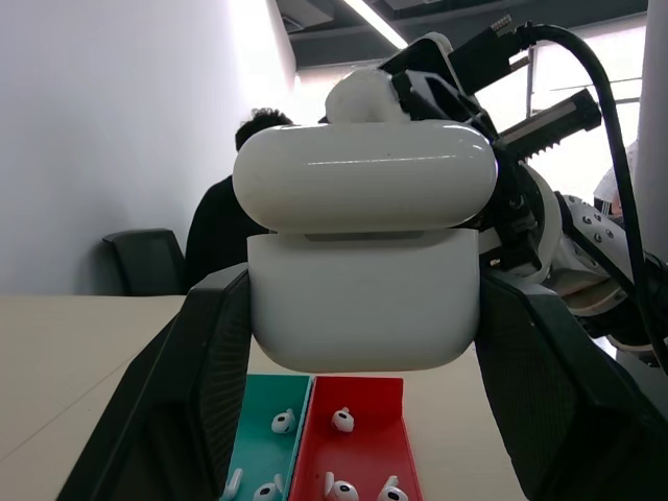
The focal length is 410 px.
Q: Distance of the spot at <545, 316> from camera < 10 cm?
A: yes
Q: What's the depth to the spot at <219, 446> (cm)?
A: 6.9 cm
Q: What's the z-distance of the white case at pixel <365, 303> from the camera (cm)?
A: 8.4 cm
